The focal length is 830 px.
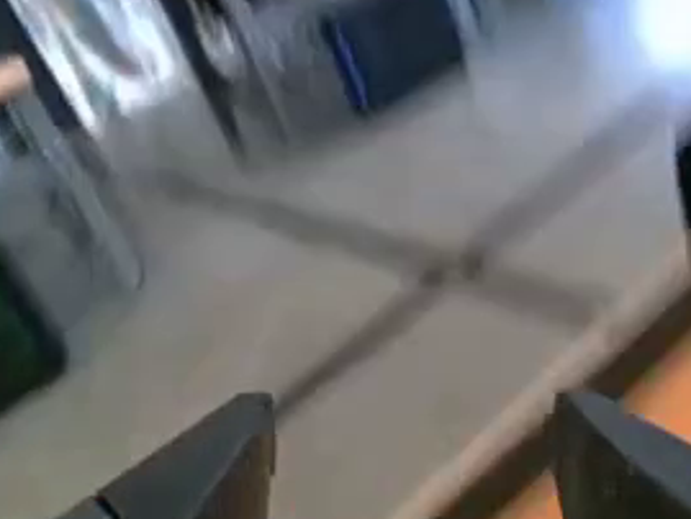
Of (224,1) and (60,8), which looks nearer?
(224,1)

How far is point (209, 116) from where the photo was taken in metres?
4.069

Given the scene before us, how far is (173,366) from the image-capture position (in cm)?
232.2

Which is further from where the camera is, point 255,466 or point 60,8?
point 60,8

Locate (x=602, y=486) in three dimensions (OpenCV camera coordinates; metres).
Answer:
(0.027, 0.024, 0.087)

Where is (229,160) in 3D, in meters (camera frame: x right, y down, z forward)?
(-0.511, -0.433, 3.679)

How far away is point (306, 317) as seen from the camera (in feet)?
7.437

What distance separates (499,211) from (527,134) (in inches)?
18.91

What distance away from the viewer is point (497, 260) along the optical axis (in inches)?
84.70

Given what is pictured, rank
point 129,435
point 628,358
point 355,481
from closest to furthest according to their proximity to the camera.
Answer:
point 628,358 < point 355,481 < point 129,435

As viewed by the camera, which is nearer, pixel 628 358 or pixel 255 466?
pixel 255 466

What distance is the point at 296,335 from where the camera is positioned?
7.247 feet

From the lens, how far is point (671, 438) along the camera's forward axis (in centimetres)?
8.7

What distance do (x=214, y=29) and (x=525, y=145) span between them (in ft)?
4.933

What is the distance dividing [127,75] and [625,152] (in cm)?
246.3

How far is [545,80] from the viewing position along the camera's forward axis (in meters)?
3.054

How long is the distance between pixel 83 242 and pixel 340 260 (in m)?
1.158

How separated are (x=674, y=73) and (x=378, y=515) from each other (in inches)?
73.95

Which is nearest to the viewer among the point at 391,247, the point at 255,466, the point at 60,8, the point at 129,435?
the point at 255,466

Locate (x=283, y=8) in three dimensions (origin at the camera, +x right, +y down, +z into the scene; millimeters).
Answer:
(-239, -958, 3218)

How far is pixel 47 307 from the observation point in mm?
2808

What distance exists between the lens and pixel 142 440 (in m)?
2.055

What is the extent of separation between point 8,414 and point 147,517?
2607mm
